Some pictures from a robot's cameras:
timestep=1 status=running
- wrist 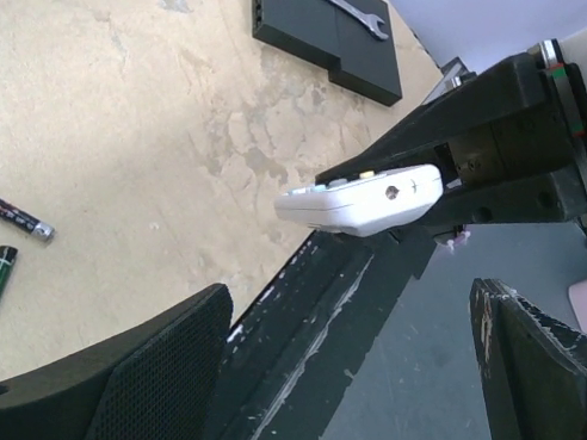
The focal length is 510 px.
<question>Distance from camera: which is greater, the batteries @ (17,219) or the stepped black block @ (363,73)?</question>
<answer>stepped black block</answer>
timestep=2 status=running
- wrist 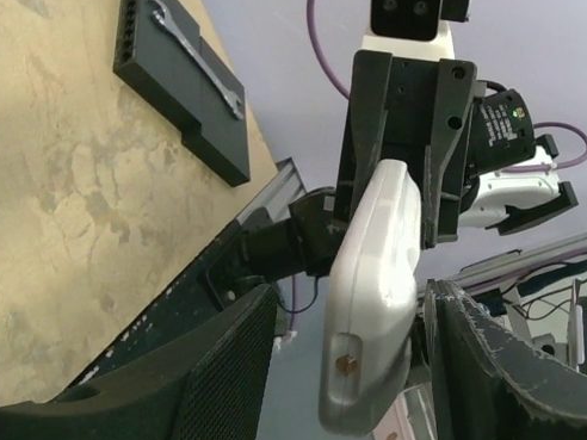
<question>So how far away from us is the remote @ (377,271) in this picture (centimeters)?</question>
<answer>12.0</answer>
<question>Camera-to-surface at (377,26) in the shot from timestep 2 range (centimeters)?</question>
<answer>30.3</answer>
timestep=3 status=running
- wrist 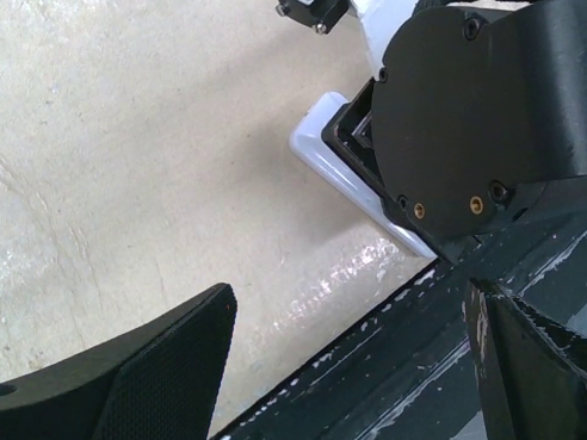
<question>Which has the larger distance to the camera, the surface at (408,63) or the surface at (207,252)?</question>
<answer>surface at (207,252)</answer>
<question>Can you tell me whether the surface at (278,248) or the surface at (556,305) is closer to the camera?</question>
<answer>surface at (278,248)</answer>
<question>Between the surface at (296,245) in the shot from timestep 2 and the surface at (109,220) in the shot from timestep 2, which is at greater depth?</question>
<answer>surface at (296,245) in the shot from timestep 2</answer>
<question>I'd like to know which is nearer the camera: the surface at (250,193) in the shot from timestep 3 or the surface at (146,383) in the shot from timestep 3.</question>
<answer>surface at (146,383) in the shot from timestep 3</answer>
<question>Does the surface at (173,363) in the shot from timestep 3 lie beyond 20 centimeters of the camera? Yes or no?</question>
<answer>no</answer>
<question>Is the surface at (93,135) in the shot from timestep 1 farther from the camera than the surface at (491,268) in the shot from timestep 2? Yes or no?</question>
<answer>no</answer>
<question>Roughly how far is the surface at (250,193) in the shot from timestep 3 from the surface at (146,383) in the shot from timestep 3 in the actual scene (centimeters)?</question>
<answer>24.1</answer>
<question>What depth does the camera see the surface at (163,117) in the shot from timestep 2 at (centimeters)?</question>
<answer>55.0</answer>
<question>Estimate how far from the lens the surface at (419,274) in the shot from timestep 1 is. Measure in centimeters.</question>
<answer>55.7</answer>
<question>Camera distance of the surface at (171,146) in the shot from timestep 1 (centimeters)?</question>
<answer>44.8</answer>
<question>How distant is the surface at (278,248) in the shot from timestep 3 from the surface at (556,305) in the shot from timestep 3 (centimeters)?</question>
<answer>23.3</answer>
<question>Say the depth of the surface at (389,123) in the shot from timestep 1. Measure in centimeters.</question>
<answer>63.6</answer>
